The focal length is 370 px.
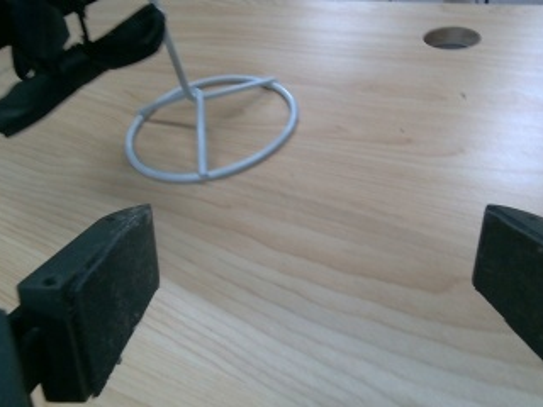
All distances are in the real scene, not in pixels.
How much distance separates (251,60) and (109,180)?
184mm

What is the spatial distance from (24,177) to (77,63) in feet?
0.410

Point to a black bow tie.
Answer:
[70,58]

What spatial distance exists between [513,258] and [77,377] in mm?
89

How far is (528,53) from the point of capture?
11.63 inches

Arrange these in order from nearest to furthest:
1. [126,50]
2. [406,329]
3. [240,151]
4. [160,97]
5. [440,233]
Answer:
[406,329], [440,233], [126,50], [240,151], [160,97]

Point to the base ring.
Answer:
(211, 128)

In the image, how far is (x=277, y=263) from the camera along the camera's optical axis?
195mm

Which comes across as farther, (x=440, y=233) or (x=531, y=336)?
(x=440, y=233)

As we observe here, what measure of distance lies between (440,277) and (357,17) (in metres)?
0.326

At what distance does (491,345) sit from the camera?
0.150m

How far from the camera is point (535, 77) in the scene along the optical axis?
27.1 centimetres

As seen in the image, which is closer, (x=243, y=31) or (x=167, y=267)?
(x=167, y=267)

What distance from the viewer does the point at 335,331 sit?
0.165 metres

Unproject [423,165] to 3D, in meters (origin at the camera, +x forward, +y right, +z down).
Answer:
(0.227, 0.095, -0.024)

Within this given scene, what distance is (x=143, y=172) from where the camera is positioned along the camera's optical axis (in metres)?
0.263

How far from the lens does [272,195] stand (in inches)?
9.06

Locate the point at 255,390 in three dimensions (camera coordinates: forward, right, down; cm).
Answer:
(15.4, -0.7, 7.8)

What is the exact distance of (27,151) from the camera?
0.315 metres
